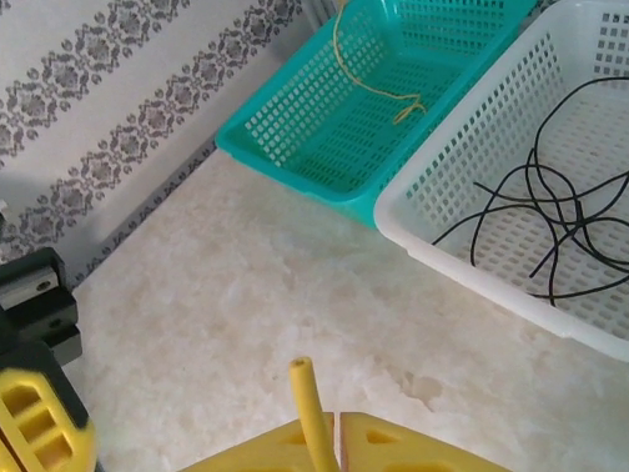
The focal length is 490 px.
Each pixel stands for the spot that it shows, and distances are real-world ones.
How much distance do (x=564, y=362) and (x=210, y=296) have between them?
405mm

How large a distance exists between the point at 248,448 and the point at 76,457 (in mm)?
139

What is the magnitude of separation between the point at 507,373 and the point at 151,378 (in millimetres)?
396

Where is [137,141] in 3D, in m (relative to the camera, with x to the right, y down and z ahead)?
(-0.283, -0.151, 0.799)

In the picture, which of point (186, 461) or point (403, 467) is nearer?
point (403, 467)

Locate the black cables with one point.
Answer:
(572, 210)

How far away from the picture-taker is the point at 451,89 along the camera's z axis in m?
0.504

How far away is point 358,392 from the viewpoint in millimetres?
464

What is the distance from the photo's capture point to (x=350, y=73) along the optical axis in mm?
706

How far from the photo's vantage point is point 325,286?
0.555 m

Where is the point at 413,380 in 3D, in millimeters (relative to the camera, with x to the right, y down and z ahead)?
(92, 134, 449)

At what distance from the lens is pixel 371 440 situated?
0.259 feet

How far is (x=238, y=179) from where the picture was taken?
0.738 metres

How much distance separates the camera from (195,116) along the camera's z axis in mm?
848

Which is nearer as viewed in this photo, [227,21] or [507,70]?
[507,70]

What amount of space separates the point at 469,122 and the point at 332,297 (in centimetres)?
23.2

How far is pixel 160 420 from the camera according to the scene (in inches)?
21.18

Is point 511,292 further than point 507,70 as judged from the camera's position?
No
